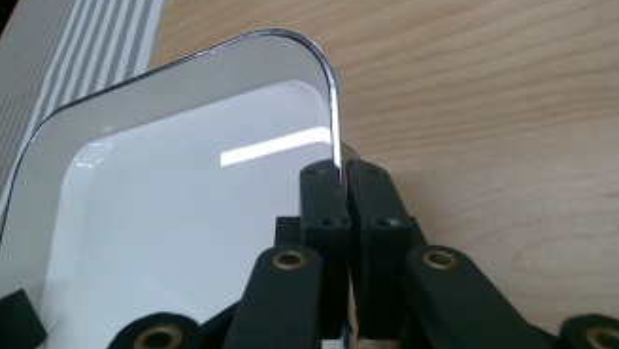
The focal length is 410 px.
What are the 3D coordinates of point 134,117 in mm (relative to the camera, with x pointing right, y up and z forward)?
(-82, 27, 192)

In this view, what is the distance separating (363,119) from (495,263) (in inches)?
3.17

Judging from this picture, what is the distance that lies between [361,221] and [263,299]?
2.6cm

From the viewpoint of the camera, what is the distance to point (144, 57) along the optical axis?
1.001 ft

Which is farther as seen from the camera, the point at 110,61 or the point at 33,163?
the point at 110,61

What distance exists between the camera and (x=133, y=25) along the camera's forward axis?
337 millimetres

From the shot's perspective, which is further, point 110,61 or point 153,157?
point 110,61

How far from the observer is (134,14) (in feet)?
1.130

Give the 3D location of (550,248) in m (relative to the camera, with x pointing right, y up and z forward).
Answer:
(0.074, -0.023, 0.127)

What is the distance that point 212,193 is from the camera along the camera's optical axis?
167 millimetres

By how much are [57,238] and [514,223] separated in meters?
0.188

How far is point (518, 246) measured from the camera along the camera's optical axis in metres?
0.132

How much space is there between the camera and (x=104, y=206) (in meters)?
0.187

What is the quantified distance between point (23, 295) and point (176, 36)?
0.204 meters

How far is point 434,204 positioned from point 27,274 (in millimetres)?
170

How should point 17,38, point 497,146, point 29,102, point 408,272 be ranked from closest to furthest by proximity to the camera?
1. point 408,272
2. point 497,146
3. point 29,102
4. point 17,38

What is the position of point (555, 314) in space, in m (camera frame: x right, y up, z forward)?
(0.072, -0.041, 0.120)

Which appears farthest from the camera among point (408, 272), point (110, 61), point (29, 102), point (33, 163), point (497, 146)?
point (29, 102)

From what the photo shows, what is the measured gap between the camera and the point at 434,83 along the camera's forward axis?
0.171m

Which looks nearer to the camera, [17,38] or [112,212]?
[112,212]

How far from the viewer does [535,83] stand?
150 mm

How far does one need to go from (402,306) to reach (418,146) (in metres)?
0.099

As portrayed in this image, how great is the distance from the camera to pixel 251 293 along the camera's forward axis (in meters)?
0.062
